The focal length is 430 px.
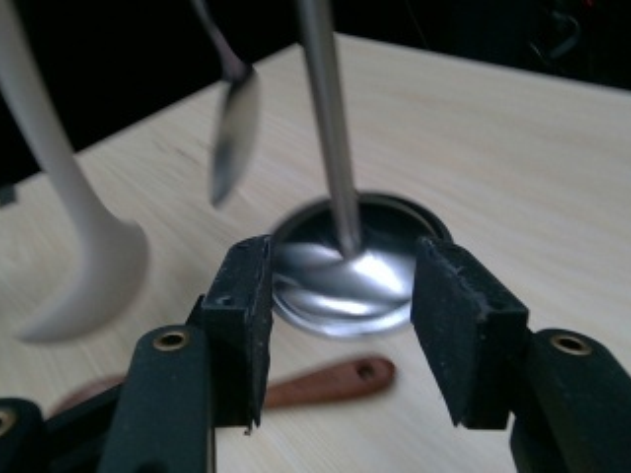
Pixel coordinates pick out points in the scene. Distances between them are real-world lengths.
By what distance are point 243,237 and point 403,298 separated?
0.146 meters

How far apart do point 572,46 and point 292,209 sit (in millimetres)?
1551

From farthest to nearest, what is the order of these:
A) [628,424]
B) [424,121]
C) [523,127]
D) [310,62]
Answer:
[424,121] > [523,127] > [310,62] > [628,424]

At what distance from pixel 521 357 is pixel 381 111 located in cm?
43.9

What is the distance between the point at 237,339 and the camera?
69 mm

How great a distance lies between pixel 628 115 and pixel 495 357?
0.440 metres

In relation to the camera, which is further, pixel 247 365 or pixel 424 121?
pixel 424 121

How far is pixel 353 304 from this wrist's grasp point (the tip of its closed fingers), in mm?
184

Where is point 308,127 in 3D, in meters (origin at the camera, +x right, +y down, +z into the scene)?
(-0.008, -0.122, 0.476)

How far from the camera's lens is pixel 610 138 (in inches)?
15.01

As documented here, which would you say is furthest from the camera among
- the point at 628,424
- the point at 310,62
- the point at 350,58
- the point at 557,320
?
the point at 350,58

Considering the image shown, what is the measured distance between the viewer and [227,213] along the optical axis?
38.7cm

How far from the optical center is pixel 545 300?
0.274m

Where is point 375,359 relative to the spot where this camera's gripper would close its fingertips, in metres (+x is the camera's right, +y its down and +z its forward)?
(0.029, 0.064, 0.135)

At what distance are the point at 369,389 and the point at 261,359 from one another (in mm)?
177

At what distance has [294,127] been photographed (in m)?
0.481

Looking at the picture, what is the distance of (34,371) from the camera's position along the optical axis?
295mm

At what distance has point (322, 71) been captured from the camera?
22.2cm

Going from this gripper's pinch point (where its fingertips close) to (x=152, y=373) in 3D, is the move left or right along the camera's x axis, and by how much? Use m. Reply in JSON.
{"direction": "left", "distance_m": 0.028}

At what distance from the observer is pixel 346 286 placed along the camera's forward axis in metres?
0.302

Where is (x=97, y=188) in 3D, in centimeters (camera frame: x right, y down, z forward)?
(-23.8, -5.3, 46.0)

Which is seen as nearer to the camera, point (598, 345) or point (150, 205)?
point (598, 345)

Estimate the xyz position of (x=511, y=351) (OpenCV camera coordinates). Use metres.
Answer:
(0.032, 0.019, 0.071)

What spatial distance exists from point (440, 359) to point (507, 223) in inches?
10.73

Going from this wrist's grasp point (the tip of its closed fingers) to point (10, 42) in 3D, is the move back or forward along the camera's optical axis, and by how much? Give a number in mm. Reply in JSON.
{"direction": "forward", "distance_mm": 23}

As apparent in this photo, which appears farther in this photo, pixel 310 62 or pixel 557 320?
pixel 557 320

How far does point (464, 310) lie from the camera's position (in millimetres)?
75
